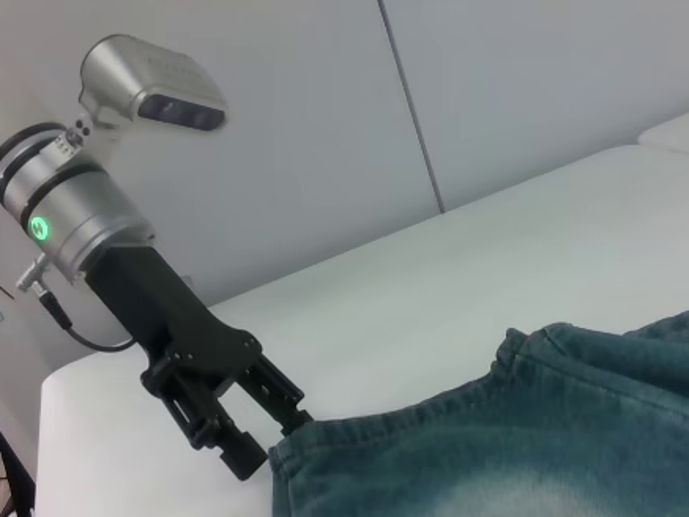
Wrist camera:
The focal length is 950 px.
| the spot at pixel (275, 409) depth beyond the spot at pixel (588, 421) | 9.6 centimetres |
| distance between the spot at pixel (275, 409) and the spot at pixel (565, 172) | 44.5 centimetres |
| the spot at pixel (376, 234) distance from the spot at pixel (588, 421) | 46.5 centimetres |
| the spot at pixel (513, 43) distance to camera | 89.4 centimetres |
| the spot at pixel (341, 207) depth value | 90.1 centimetres |
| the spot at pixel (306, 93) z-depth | 85.9 centimetres |
